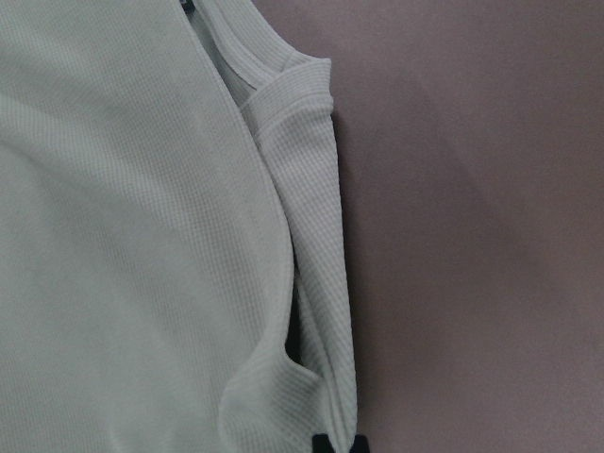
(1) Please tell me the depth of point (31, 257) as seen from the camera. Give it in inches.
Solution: 9.8 in
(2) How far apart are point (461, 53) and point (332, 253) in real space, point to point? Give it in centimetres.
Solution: 11.3 cm
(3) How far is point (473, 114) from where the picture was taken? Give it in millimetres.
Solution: 202 mm
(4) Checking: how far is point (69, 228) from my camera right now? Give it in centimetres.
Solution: 24.3 cm
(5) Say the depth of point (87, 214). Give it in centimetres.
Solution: 23.7 cm
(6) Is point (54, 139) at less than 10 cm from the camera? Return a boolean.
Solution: false
